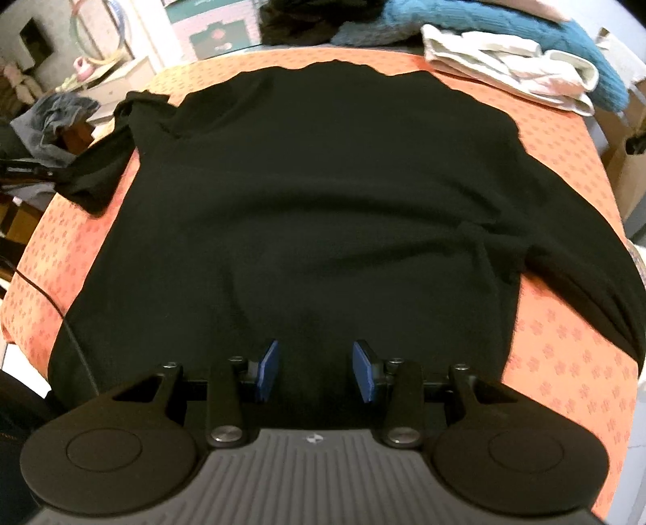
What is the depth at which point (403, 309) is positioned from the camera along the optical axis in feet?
0.637

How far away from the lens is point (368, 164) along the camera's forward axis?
0.247 metres

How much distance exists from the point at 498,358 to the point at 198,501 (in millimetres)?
195

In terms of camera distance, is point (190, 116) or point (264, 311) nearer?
point (264, 311)

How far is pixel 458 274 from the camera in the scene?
0.197 m

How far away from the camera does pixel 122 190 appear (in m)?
0.310

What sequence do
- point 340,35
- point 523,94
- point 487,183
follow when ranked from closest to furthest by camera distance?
point 487,183 → point 523,94 → point 340,35

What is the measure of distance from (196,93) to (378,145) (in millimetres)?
256

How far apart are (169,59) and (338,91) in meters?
2.876

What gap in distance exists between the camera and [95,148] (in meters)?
0.302

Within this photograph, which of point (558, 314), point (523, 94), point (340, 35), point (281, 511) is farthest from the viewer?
point (340, 35)

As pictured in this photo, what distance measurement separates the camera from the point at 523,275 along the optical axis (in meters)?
0.198

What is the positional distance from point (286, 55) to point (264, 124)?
23.3 cm

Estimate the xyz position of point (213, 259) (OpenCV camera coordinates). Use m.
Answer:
(-0.081, -0.009, 0.230)

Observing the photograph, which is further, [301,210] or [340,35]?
[340,35]

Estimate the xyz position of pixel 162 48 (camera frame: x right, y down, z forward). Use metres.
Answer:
(-1.401, -2.054, 1.905)

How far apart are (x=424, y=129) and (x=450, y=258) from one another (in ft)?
0.459

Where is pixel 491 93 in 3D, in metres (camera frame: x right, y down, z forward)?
(0.243, -0.244, 0.301)

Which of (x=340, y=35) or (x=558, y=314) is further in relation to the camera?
(x=340, y=35)

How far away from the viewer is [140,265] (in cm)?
23.5

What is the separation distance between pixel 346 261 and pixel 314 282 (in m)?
0.028

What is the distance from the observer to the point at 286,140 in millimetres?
276

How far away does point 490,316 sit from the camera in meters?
0.181
